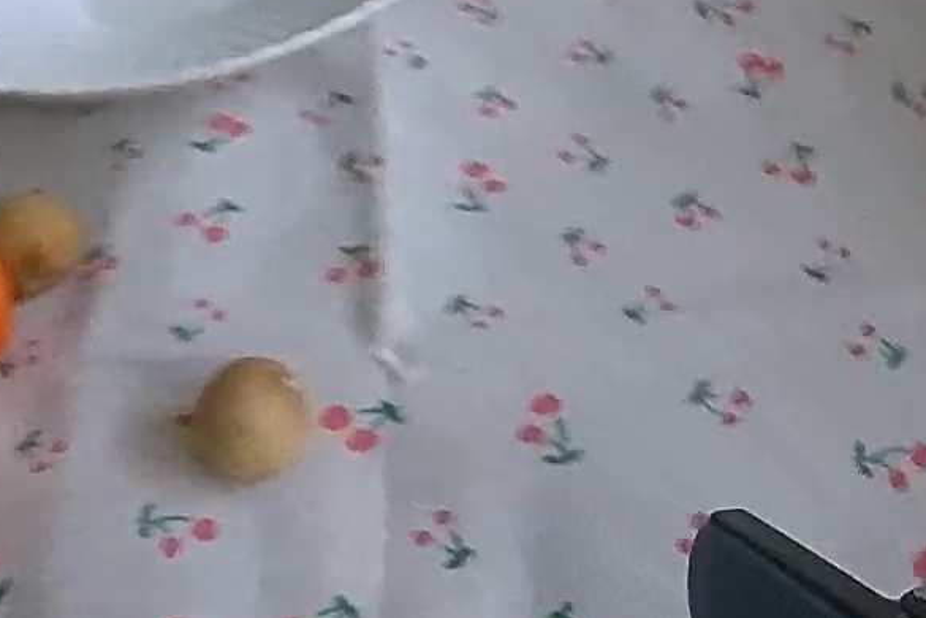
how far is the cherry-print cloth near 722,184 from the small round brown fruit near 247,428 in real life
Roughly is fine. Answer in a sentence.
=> From the small round brown fruit near 247,428 to the cherry-print cloth near 722,184 it is 14 centimetres.
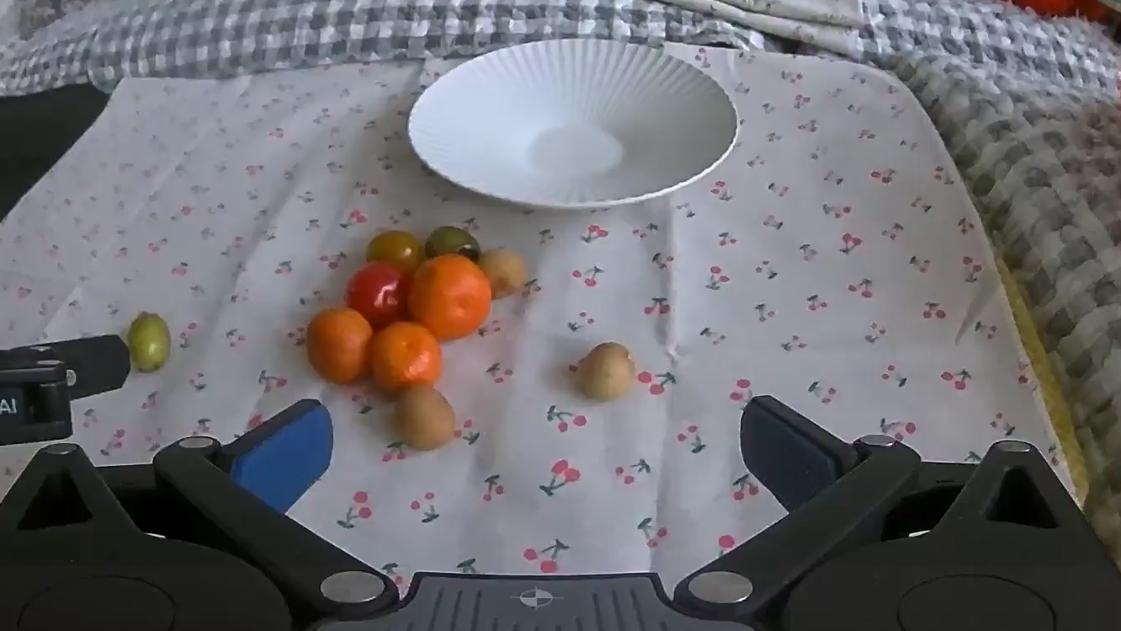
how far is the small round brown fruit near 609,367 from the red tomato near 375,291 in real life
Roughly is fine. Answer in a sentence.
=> From the red tomato near 375,291 to the small round brown fruit near 609,367 it is 12 centimetres.
